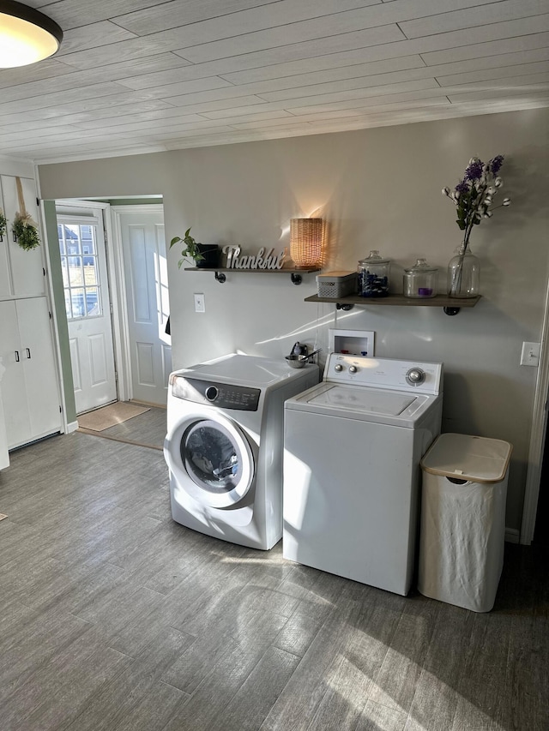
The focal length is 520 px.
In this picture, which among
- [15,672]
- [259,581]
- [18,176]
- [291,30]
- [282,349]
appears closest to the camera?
[291,30]

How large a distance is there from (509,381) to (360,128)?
1529 millimetres

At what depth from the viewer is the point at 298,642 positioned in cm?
211

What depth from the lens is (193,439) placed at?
2.87 metres

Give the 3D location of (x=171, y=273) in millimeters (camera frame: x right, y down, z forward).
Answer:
(-712, -637, 3621)

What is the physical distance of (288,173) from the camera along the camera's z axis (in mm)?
3033

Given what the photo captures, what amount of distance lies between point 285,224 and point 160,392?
256 centimetres

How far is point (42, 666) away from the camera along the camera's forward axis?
2006 millimetres

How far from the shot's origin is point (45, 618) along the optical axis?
7.43ft

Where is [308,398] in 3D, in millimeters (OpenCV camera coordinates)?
(166, 164, 2555)

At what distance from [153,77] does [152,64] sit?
0.15m

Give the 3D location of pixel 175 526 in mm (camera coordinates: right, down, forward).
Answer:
(-569, 927, 2998)

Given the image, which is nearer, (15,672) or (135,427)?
(15,672)

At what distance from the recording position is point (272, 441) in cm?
264

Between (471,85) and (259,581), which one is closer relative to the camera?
(471,85)

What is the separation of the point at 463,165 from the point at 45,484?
10.5ft

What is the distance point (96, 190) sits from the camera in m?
3.79

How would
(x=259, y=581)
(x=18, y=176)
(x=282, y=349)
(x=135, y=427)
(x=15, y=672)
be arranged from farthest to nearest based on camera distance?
(x=135, y=427)
(x=18, y=176)
(x=282, y=349)
(x=259, y=581)
(x=15, y=672)

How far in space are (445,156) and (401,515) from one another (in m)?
1.75

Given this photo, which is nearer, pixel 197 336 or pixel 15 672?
pixel 15 672

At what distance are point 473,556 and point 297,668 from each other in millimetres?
859

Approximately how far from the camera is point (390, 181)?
108 inches

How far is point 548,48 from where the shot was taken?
1.62 m
